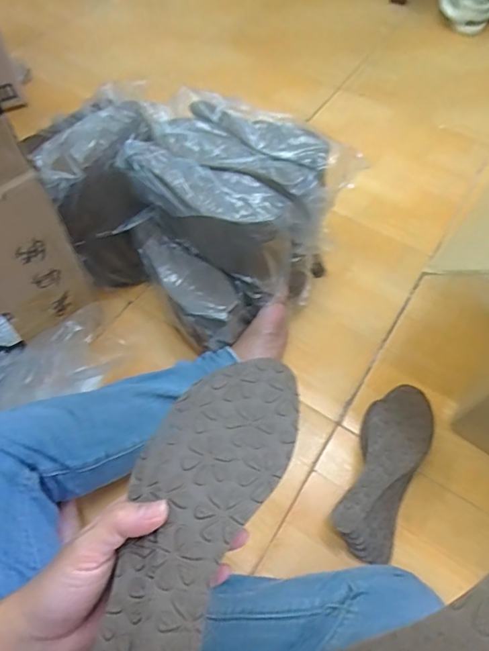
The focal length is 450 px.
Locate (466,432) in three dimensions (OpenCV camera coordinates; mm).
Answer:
(328, 158, 664)

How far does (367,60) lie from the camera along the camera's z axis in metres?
1.267

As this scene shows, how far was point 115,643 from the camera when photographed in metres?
0.256

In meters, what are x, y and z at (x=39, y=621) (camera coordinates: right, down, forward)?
(-0.119, 0.172, 0.261)

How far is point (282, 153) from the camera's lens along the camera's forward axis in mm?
637

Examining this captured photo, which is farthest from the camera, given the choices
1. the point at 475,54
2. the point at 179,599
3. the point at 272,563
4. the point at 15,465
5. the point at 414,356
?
the point at 475,54

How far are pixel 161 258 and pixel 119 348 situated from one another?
0.525ft

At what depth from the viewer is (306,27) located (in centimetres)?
130.9

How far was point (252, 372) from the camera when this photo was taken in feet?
1.079

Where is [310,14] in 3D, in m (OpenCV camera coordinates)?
(0.195, -0.915, 1.321)

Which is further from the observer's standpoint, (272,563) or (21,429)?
(272,563)

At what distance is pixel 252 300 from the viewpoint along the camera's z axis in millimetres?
677

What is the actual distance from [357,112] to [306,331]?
627 millimetres

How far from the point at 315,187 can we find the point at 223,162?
13.1cm

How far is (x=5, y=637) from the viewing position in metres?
0.265

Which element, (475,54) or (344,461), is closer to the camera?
(344,461)

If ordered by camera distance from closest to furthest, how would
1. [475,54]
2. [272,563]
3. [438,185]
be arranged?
[272,563] < [438,185] < [475,54]

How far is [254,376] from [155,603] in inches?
5.97

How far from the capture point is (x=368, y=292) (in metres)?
0.815

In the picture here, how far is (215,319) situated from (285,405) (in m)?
0.329

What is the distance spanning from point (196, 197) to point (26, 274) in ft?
0.778

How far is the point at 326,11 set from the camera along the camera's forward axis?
1323mm

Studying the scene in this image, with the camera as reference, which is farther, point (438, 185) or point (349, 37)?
point (349, 37)
